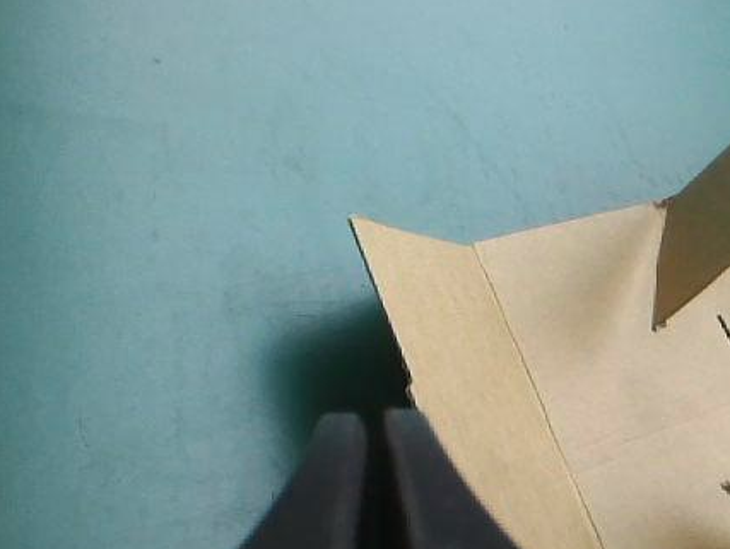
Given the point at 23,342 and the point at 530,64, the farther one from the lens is the point at 530,64.
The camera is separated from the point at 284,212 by 35.2 cm.
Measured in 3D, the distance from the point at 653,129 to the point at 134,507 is 33.3 cm.
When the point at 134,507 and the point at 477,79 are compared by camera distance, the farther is the point at 477,79.
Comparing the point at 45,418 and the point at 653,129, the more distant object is the point at 653,129.
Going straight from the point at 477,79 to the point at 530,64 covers 3.9 cm.
